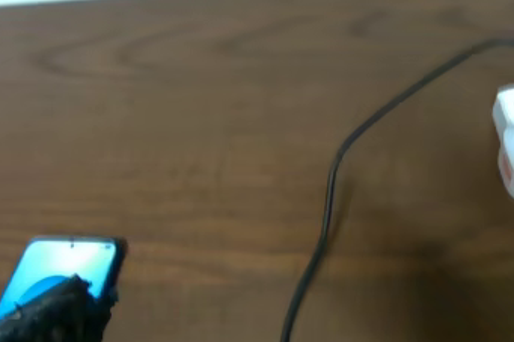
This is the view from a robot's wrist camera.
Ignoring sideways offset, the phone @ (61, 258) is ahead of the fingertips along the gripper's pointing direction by 8.0 in.
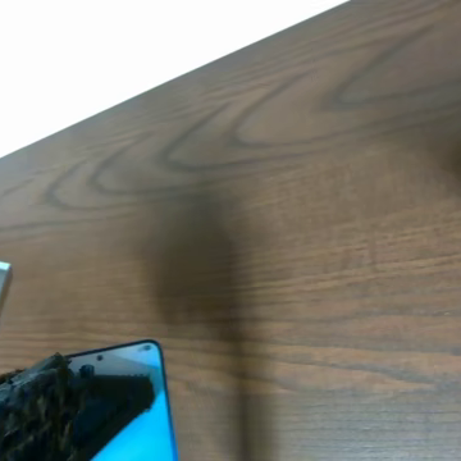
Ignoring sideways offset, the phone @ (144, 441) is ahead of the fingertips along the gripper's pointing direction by 3.9 in.
